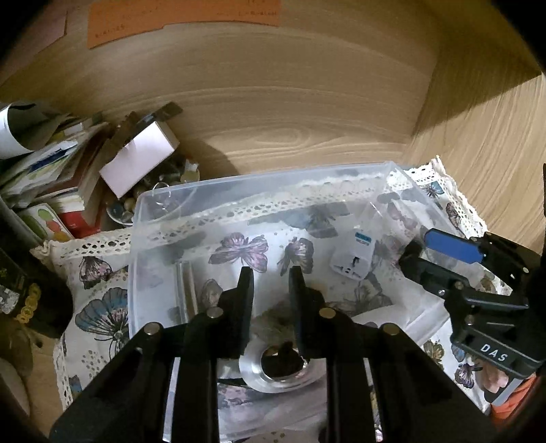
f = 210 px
[request] Camera distance of the tape roll at [280, 368] in meters?
[reply] 0.098
[request] is the white travel plug at [355, 259] further away than 0.07m from cam
[reply] yep
[request] Find the depth of the point at [373, 265]. Measure in meters.
[reply] 0.198
[request] Depth to the point at [372, 186], please. Measure in meters.
[reply] 0.263
[request] What's nearer the camera in this picture, the white box at [140, 160] or the point at [301, 229]?
[reply] white box at [140, 160]
